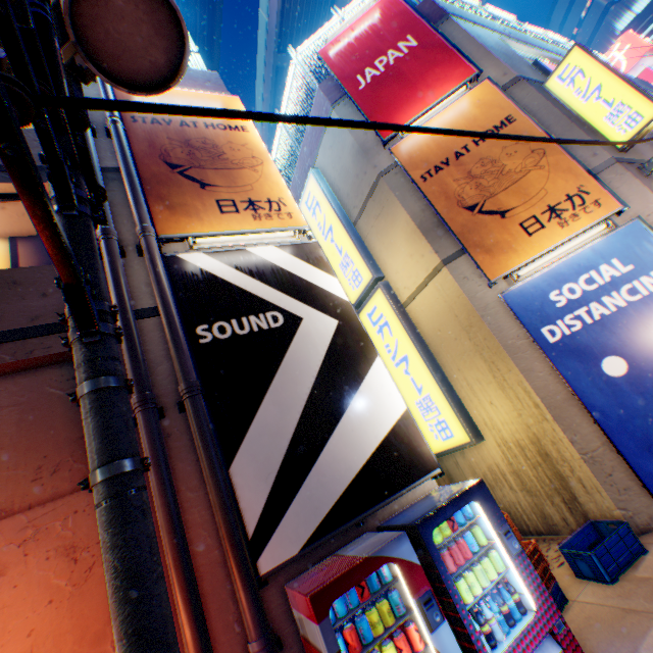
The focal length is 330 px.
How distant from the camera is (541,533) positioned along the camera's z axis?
6648 mm

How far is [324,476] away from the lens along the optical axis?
13.0ft

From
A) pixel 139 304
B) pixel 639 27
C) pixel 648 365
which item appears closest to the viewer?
pixel 139 304

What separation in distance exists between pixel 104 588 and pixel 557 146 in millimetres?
9979

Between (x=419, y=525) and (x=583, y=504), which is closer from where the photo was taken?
(x=419, y=525)

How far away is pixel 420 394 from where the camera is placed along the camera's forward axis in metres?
8.40

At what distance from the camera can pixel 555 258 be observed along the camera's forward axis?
6402mm

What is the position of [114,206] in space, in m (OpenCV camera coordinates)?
(-3.41, -1.93, 5.25)

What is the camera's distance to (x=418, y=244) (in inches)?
308

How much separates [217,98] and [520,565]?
9.91m

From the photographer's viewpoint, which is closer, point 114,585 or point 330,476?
point 114,585

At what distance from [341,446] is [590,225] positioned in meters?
6.31

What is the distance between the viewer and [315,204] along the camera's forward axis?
10844mm

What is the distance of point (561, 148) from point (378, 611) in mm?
8585

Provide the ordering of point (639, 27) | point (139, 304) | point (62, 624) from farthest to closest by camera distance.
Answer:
point (639, 27) > point (139, 304) > point (62, 624)

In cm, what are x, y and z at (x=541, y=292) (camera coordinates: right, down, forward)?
(415, -66, 631)

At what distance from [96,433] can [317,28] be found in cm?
2515

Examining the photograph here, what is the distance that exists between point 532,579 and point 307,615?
2.40m

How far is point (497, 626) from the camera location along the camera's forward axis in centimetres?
325

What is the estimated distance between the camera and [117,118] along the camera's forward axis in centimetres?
582

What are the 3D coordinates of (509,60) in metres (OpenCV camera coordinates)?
(4.67, -6.78, 8.33)

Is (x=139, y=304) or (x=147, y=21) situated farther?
(x=139, y=304)

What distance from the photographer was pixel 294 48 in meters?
19.6
